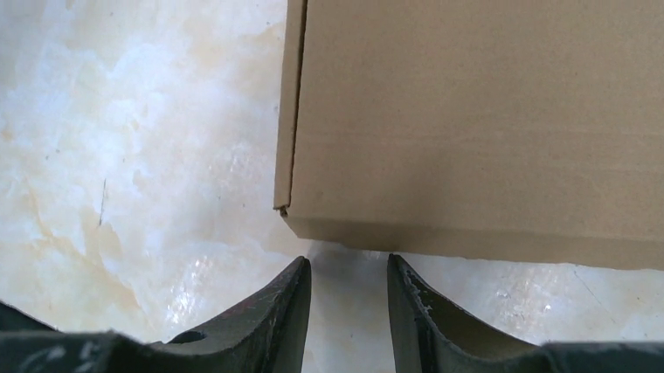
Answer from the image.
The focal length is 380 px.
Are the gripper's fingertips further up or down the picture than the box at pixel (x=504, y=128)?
down
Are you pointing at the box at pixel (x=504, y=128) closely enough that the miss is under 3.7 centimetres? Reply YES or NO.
NO
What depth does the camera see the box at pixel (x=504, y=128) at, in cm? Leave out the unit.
11.7
